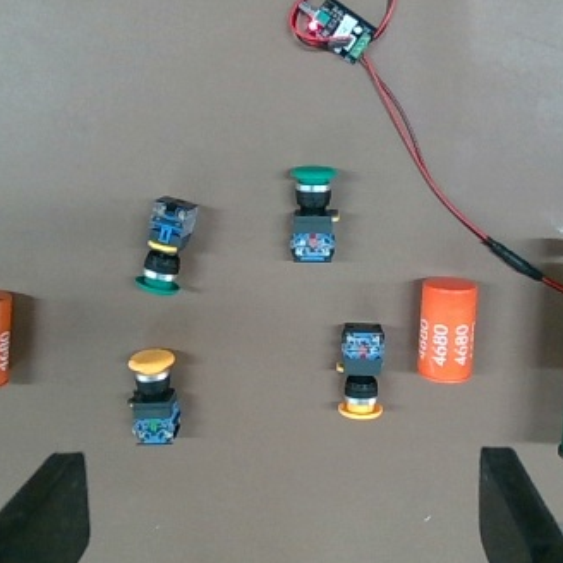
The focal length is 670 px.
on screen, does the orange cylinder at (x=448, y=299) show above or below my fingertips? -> above
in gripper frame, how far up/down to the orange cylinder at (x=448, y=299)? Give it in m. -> 0.041 meters down
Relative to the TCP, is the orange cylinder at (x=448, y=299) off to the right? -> yes
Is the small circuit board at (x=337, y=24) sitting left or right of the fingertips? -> right
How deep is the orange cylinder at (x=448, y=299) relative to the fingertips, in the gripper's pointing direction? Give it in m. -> about 0.377 meters
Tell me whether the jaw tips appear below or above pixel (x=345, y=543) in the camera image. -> above
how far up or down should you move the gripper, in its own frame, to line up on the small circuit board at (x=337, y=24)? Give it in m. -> 0.183 meters up
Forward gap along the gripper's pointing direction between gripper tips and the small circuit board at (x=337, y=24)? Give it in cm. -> about 39.7 centimeters
